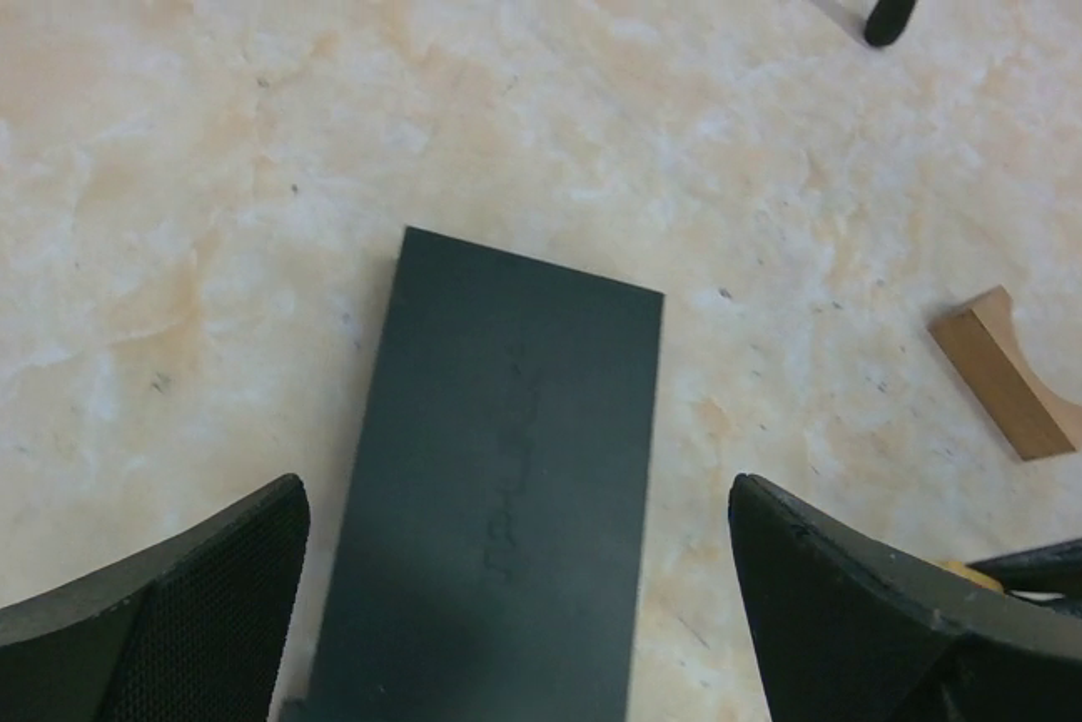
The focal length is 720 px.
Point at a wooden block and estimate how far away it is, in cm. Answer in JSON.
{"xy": [1046, 425], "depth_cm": 31.1}
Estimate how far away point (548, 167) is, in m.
0.303
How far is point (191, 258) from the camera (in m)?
0.254
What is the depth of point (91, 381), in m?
0.235
